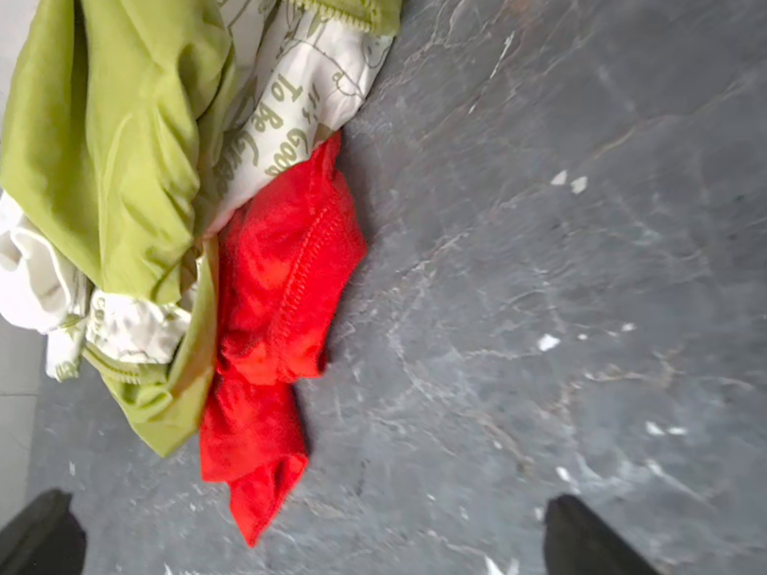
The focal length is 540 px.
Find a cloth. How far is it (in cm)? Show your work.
Pixel: (291, 242)
Endpoints: (227, 483), (320, 146)
Size in the image = √((320 − 227)² + (483 − 146)²) = 350 px
Physical size ≈ 17.5 cm
Distance from the camera = focal length × physical size / size in the image = 540 × 17.5 / 350 = 27.0 cm
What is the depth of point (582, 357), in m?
0.174
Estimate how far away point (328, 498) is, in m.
0.248
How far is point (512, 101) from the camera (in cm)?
20.9
